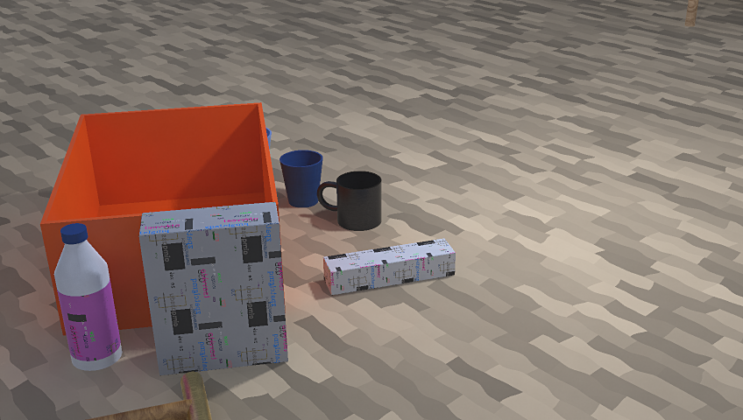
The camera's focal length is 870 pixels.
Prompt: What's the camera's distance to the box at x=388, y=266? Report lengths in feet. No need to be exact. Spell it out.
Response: four feet

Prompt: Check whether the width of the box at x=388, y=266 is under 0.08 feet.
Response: no

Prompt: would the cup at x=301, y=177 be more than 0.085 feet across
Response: yes

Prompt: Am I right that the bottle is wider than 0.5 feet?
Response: no

